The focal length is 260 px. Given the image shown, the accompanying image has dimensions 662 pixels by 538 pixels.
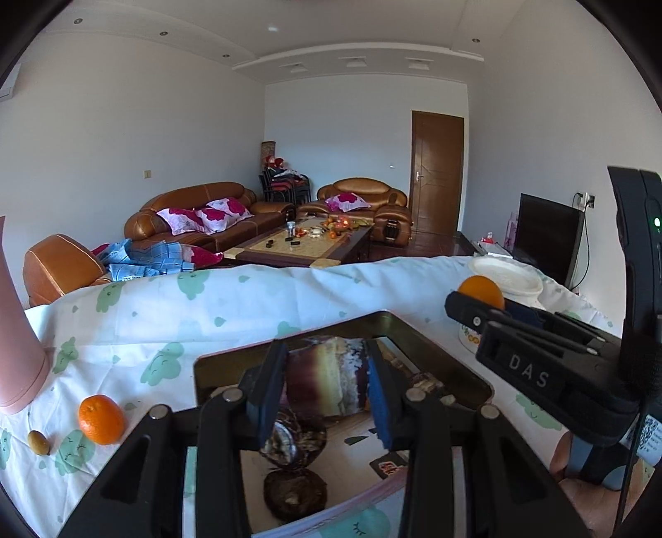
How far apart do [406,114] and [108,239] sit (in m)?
4.464

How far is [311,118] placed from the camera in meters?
3.724

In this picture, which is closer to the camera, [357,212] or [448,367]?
[448,367]

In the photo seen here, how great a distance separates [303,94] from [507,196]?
3.664 meters

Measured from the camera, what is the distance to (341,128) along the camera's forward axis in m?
3.686

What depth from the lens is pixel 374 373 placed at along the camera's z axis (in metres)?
0.093

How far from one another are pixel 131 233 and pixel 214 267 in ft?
4.193

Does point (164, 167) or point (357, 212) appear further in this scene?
point (357, 212)

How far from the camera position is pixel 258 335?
27.6 centimetres

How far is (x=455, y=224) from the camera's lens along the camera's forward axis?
386.6cm

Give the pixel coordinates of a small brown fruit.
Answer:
(38, 443)

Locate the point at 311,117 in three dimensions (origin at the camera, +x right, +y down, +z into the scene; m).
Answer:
(-0.214, -2.879, 3.719)

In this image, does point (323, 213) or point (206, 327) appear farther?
point (323, 213)

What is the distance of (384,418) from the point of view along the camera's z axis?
0.074 m

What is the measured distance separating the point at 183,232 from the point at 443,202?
12.621 ft

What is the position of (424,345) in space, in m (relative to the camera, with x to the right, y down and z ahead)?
(0.094, 0.058, 0.219)

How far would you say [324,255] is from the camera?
1.515 m

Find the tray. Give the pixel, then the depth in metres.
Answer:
(414, 331), 0.228 metres

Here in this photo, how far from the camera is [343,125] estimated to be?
3.661 m
